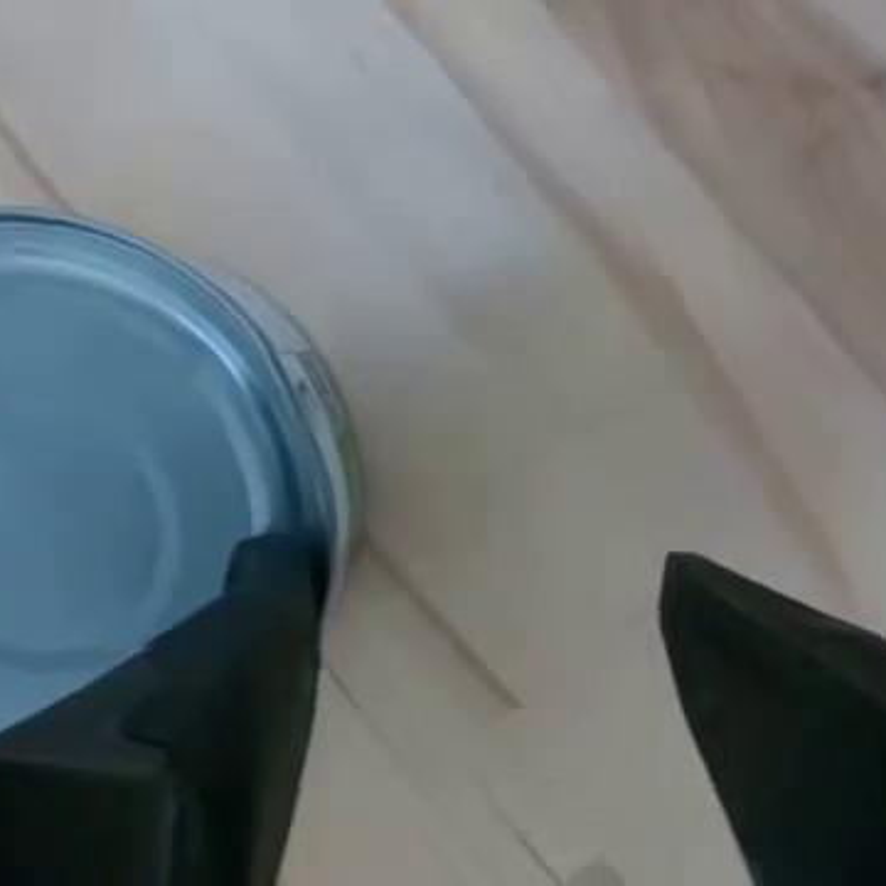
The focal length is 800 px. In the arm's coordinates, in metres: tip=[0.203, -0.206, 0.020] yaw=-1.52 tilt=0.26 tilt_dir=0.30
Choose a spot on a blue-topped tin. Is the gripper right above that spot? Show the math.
Blue-topped tin: at (25, 468)
Spot straight below the gripper: (493, 547)
Offset right in the image ≈ -0.063 m
Offset up in the image ≈ 0.016 m
Image right, in the arm's axes = (cos(yaw), sin(yaw)) = (cos(-1.52), sin(-1.52)) = (0.051, -0.999)
Image up, in the arm's axes = (-sin(yaw), cos(yaw)) = (0.999, 0.051)
Move = offset right × image right + offset up × image up = -0.063 × (0.051, -0.999) + 0.016 × (0.999, 0.051) = (0.013, 0.064) m
New position = tip + move = (0.203, -0.206) + (0.013, 0.064) = (0.216, -0.142) m
Distance to move = √(0.013² + 0.064²) = 0.065 m
Lined up (within 0.02 m)? 0.065 ≥ 0.02, so no
